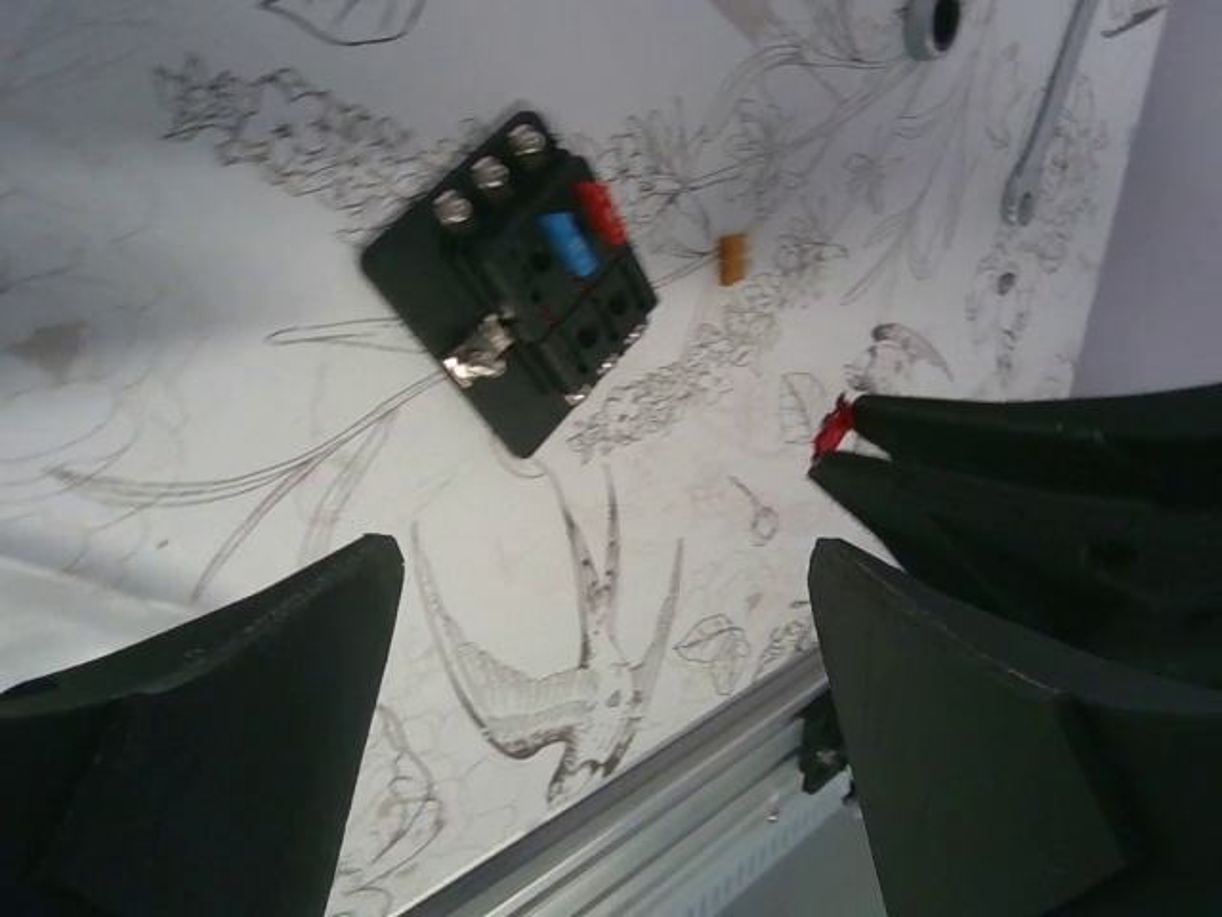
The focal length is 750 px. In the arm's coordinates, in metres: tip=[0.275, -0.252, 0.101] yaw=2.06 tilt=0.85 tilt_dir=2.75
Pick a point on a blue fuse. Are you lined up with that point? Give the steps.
Blue fuse: pixel (562, 230)
Spot straight below the gripper: (375, 433)
Error right in the image ≈ 0.047 m
Error up in the image ≈ 0.056 m
Image right, in the arm's axes = (cos(yaw), sin(yaw)) = (cos(2.06), sin(2.06)) = (-0.470, 0.883)
Image up, in the arm's axes = (-sin(yaw), cos(yaw)) = (-0.883, -0.470)
Move = error right × image right + error up × image up = 0.047 × (-0.470, 0.883) + 0.056 × (-0.883, -0.470) = (-0.072, 0.015) m
Goal = tip + move = (0.275, -0.252) + (-0.072, 0.015) = (0.203, -0.237) m
Length of the move = √((-0.072)² + 0.015²) = 0.074 m
Lined up (within 0.02 m)? 0.074 ≥ 0.02, so no
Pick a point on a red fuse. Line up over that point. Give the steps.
Red fuse: pixel (596, 199)
Spot straight below the gripper: (375, 433)
Error right in the image ≈ 0.060 m
Error up in the image ≈ 0.063 m
Image right, in the arm's axes = (cos(yaw), sin(yaw)) = (cos(2.06), sin(2.06)) = (-0.470, 0.883)
Image up, in the arm's axes = (-sin(yaw), cos(yaw)) = (-0.883, -0.470)
Move = error right × image right + error up × image up = 0.060 × (-0.470, 0.883) + 0.063 × (-0.883, -0.470) = (-0.084, 0.023) m
Goal = tip + move = (0.275, -0.252) + (-0.084, 0.023) = (0.191, -0.229) m
Length of the move = √((-0.084)² + 0.023²) = 0.087 m
Lined up already (within 0.02 m)? 0.087 ≥ 0.02, so no
